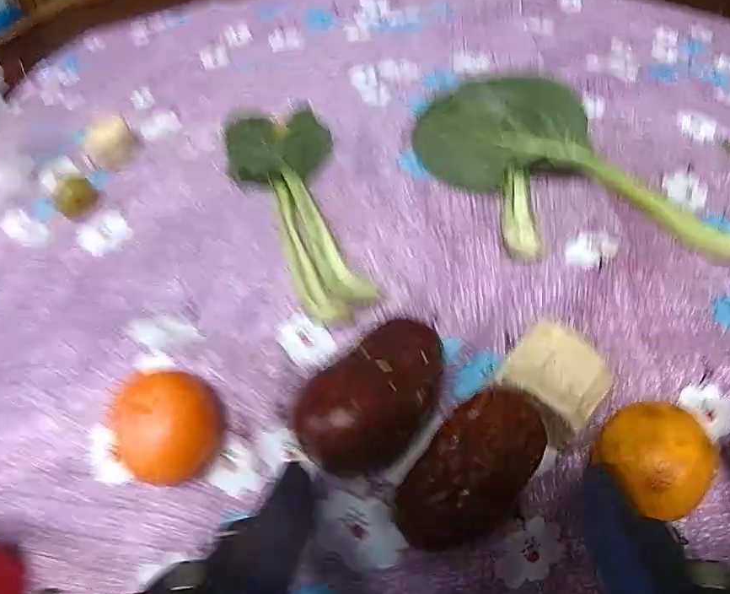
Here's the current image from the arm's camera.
- What is the distance between the camera and pixel (72, 427)?
- 159mm.
- So how far away from us is pixel (286, 350) in this picture?
- 171mm.
- Pixel (618, 150) is how far from the camera?
- 239mm.
